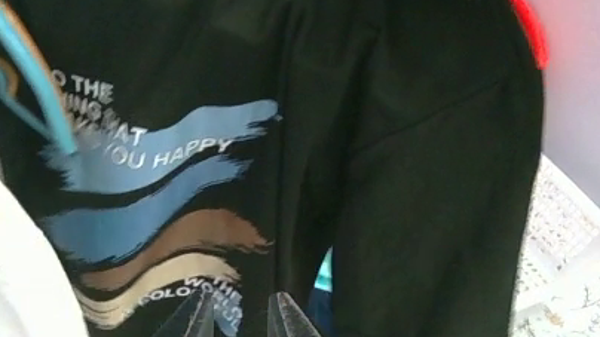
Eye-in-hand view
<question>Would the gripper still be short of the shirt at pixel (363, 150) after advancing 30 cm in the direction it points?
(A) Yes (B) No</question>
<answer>B</answer>
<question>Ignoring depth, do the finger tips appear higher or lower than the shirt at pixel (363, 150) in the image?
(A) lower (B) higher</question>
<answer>A</answer>
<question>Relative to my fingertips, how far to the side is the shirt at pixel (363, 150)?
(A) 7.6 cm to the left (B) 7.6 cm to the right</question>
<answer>B</answer>
